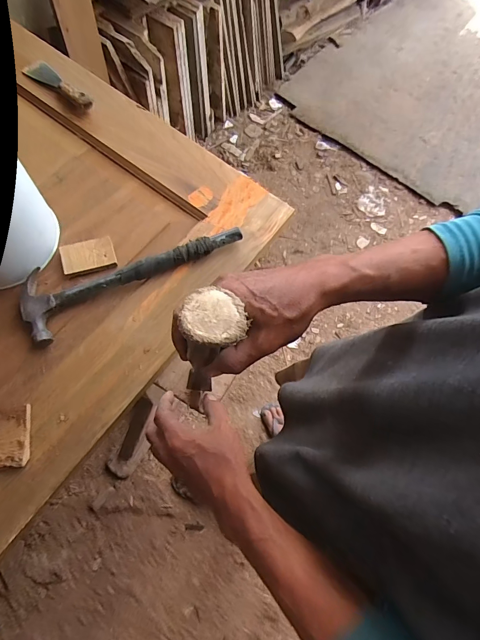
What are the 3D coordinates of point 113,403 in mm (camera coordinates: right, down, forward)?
(-172, 114, 485)

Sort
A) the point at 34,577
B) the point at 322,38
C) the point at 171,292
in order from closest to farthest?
the point at 171,292 < the point at 34,577 < the point at 322,38

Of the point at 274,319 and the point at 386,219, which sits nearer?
the point at 274,319

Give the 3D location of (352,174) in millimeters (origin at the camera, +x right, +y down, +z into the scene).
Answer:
(562, -722, 1779)

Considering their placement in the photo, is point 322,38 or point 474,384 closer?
point 474,384

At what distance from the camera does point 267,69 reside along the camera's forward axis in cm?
185.4

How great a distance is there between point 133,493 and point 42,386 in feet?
2.627

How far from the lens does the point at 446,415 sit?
23.0cm

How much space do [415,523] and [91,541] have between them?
3.841 ft

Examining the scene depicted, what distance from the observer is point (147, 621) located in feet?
3.414

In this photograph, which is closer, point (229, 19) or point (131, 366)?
point (131, 366)

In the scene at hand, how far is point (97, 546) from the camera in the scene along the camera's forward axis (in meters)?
1.088

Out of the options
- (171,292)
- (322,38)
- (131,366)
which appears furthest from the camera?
(322,38)

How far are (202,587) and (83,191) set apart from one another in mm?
1144

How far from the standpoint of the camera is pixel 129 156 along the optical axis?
623 mm

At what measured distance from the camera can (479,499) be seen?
186mm

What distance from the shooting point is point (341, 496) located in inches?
12.25

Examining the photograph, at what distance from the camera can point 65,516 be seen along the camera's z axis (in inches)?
43.19

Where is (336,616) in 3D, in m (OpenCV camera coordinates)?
(0.078, 0.238, 0.287)

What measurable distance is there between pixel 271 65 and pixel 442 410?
213.0 cm

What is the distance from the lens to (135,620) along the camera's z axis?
3.408ft

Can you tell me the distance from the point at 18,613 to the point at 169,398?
3.503 ft

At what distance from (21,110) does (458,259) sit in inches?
30.49
